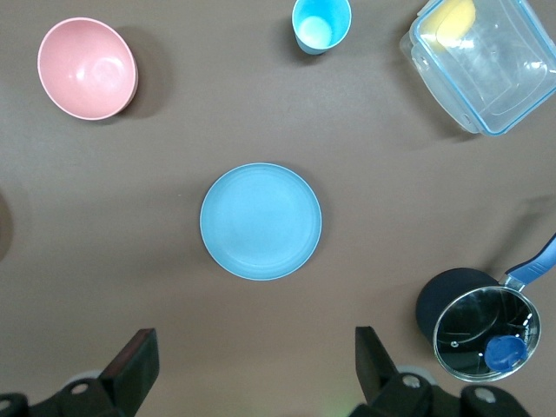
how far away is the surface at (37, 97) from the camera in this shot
around 53.4 cm
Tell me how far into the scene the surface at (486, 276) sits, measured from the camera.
around 56.6 cm
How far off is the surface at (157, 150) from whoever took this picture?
around 55.2 cm
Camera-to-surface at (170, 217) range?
around 57.5 cm
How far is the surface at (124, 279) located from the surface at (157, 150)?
around 23.8 cm
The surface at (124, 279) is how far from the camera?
around 59.7 cm
